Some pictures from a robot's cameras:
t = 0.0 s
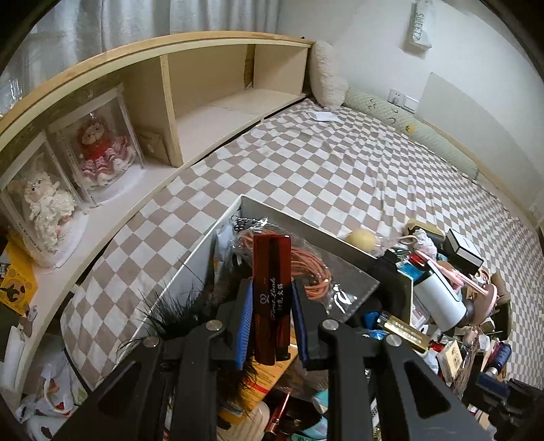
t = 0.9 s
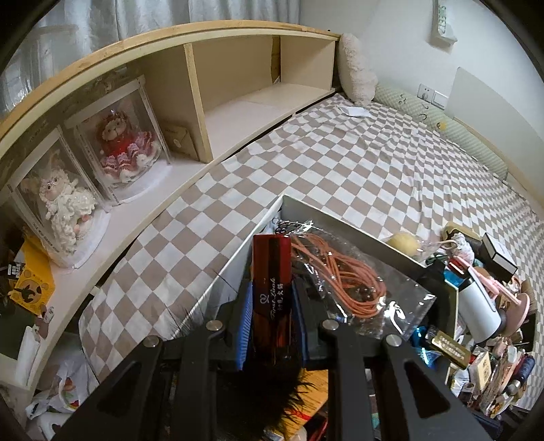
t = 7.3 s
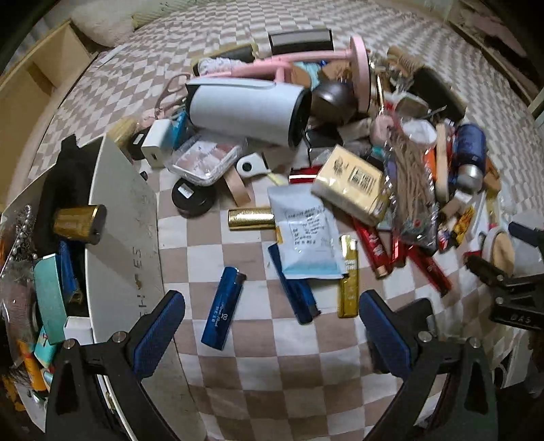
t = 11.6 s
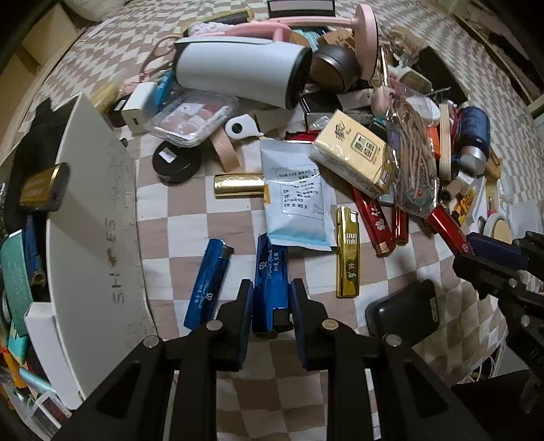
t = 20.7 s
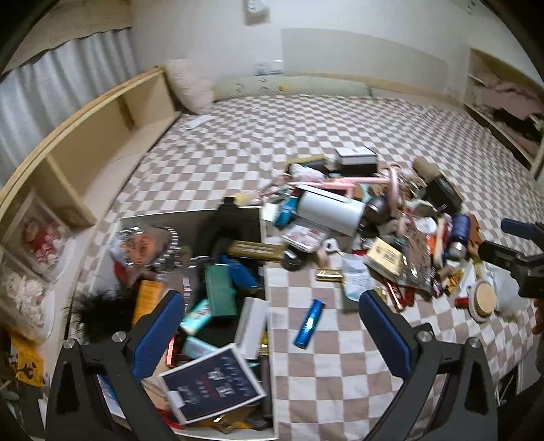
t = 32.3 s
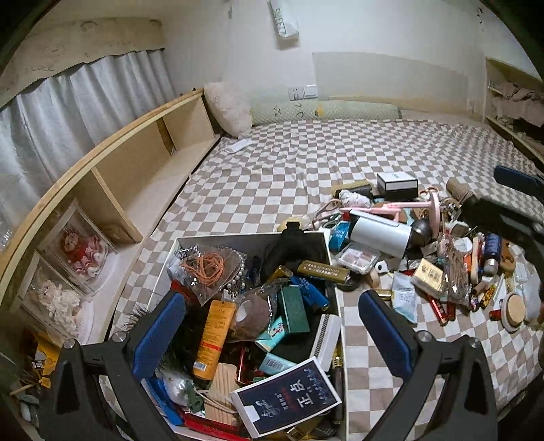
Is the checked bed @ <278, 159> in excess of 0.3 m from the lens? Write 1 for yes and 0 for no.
1
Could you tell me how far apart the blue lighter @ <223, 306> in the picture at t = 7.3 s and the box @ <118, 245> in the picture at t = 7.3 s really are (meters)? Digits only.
0.106
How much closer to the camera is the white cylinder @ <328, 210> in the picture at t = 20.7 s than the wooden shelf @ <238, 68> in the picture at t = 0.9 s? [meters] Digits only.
0.215
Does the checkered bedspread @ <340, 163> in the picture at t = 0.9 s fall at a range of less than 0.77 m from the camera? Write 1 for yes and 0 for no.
1
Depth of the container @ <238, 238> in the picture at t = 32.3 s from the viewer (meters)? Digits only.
0.344
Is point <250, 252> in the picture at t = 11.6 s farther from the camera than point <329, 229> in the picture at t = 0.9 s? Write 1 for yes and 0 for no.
0
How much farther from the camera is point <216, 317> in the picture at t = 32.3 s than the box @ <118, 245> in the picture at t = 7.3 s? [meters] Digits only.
0.101
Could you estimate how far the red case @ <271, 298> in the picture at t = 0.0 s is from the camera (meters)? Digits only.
0.113
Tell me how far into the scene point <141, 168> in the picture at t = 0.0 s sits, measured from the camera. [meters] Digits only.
0.384
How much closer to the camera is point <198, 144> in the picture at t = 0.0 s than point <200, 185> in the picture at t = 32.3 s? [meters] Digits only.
0.220
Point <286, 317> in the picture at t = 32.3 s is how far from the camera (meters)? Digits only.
0.225
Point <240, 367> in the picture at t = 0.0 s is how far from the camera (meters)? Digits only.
0.065
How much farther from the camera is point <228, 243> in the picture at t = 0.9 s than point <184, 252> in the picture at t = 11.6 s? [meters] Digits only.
0.167
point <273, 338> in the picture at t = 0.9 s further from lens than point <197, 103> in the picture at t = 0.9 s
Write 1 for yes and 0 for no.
0
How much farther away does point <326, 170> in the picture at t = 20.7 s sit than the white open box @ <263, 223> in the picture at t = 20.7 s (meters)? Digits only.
0.198
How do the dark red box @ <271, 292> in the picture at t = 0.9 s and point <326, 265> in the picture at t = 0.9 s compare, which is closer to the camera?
dark red box @ <271, 292> in the picture at t = 0.9 s
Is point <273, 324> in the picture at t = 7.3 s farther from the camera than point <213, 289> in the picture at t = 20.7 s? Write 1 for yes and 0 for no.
0
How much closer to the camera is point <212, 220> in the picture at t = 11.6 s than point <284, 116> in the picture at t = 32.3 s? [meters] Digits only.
0.867
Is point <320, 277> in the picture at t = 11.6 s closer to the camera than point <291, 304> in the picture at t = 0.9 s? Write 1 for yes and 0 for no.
0
